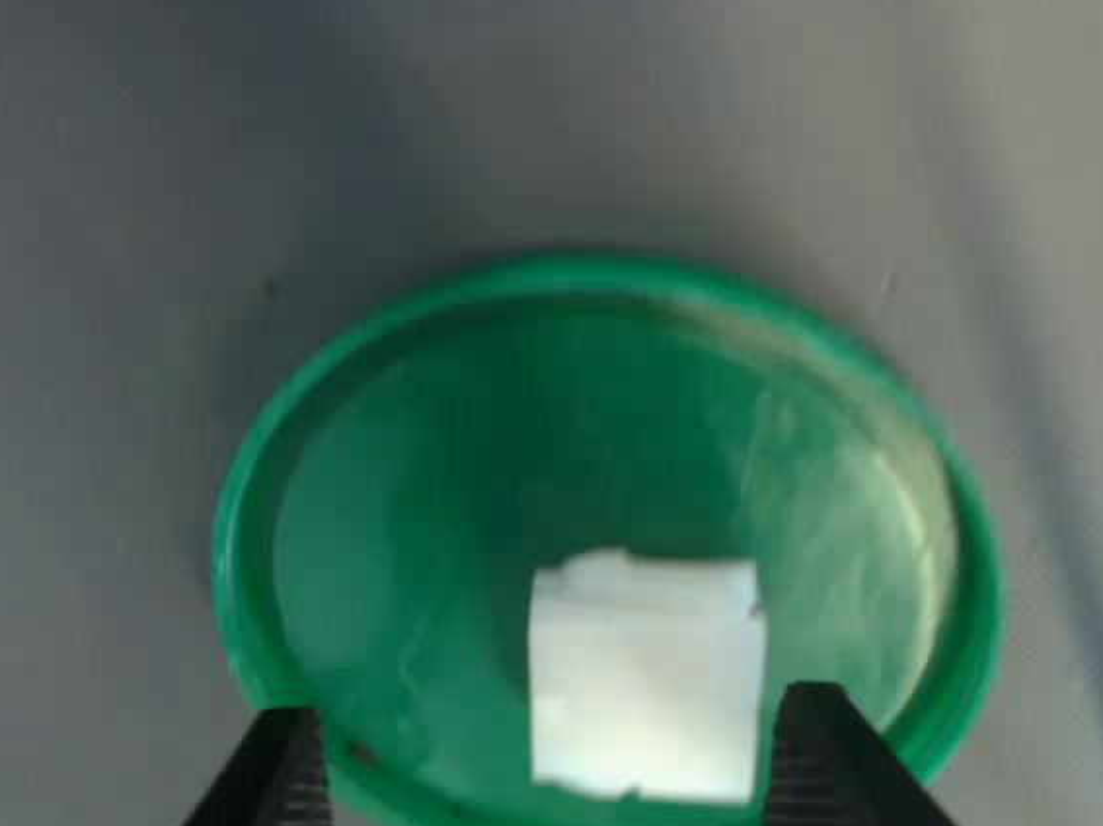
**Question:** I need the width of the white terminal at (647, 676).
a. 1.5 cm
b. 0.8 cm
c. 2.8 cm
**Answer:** c. 2.8 cm

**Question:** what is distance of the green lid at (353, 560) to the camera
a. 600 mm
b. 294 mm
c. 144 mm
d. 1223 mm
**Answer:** c. 144 mm

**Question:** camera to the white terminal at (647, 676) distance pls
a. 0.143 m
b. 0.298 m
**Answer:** a. 0.143 m

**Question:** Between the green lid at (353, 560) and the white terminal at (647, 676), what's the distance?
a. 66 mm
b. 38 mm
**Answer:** b. 38 mm

